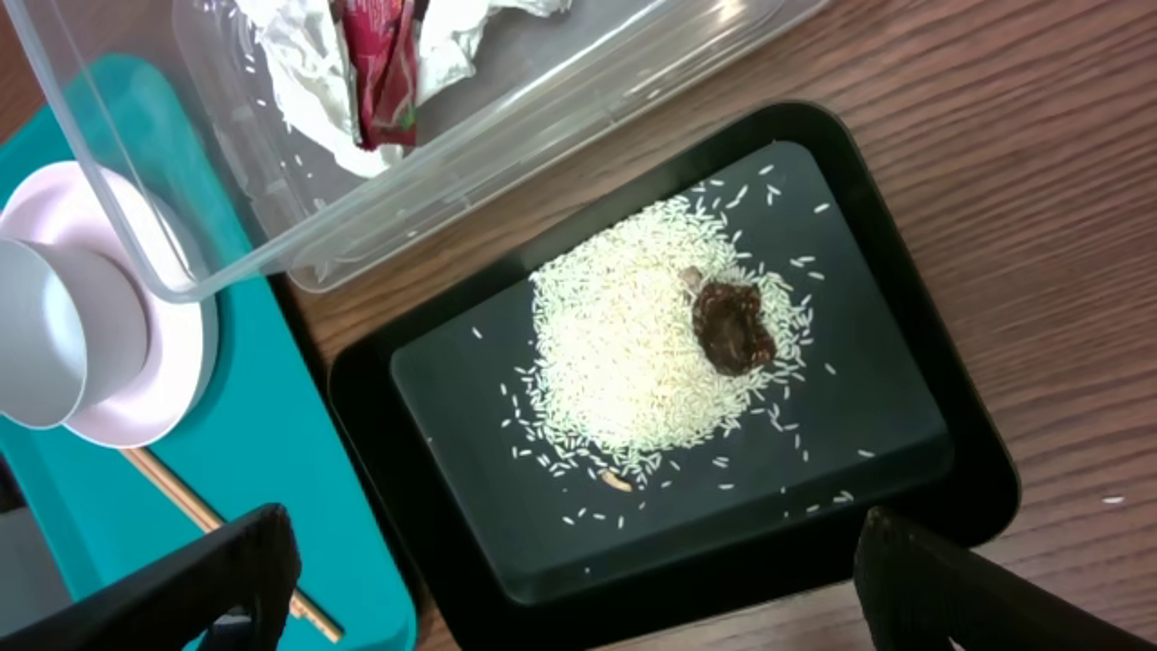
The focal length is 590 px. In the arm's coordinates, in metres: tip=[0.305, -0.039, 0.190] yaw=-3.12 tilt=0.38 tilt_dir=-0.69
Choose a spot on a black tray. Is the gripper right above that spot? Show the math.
Black tray: pixel (454, 545)
Going straight down, the gripper lands at: (691, 329)
Gap right in the picture ≈ -0.128 m
Gap up in the picture ≈ -0.133 m
Picture right, in the arm's axes = (cos(yaw), sin(yaw)) = (cos(-3.12), sin(-3.12)) = (-1.000, -0.022)
Picture up, in the arm's axes = (-sin(yaw), cos(yaw)) = (0.022, -1.000)
Move = gap right × picture right + gap up × picture up = -0.128 × (-1.000, -0.022) + (-0.133) × (0.022, -1.000) = (0.125, 0.136) m
Target = tip + move = (0.305, -0.039) + (0.125, 0.136) = (0.430, 0.097) m
Length of the move = √(0.125² + 0.136²) = 0.185 m
Lined up (within 0.02 m)? 0.185 ≥ 0.02, so no
